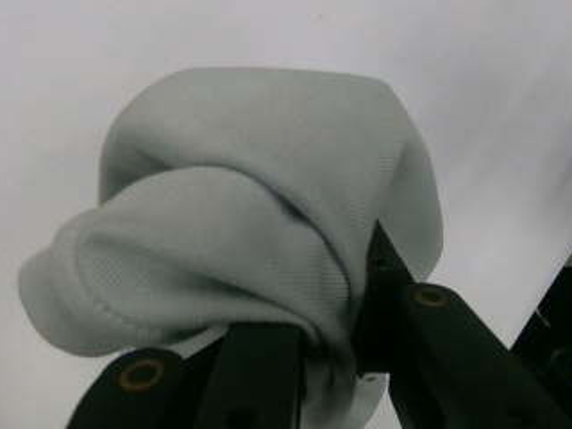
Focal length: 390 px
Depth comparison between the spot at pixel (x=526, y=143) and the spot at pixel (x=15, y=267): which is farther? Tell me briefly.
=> The spot at pixel (x=526, y=143), I'd say.
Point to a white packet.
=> This photo doesn't show any white packet.
